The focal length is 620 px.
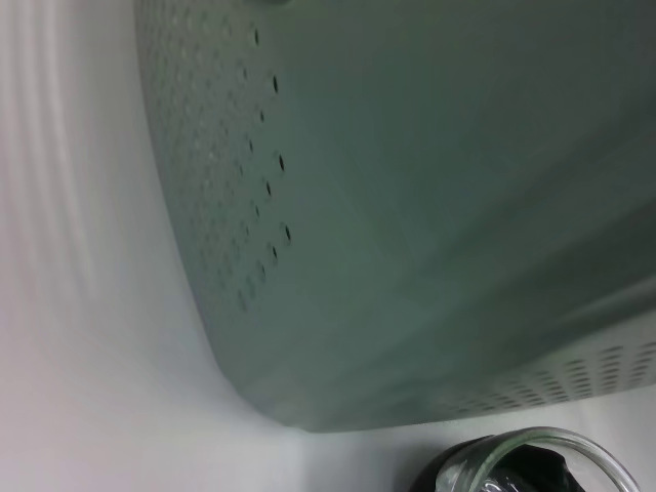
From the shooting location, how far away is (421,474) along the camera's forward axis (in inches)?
8.74

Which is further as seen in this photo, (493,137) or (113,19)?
(113,19)

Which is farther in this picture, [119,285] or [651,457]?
[651,457]

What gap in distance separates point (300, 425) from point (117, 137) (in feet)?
0.404

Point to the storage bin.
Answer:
(410,205)

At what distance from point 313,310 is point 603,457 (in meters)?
0.181

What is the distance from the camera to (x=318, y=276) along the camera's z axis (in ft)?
0.395

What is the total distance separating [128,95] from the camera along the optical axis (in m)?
0.240

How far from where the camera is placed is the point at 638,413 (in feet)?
0.887

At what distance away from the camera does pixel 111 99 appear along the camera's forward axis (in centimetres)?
23.7

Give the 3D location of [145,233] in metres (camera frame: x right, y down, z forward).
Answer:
(-0.062, -0.006, 0.221)

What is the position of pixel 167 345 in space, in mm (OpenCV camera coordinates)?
(-51, 32, 207)

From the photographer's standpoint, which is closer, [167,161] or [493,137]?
[493,137]

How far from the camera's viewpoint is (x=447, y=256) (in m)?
0.090

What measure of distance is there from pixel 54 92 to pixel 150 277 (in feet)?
0.256

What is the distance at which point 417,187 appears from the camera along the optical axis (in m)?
0.088

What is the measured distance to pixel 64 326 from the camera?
198mm

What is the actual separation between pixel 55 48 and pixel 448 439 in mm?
206
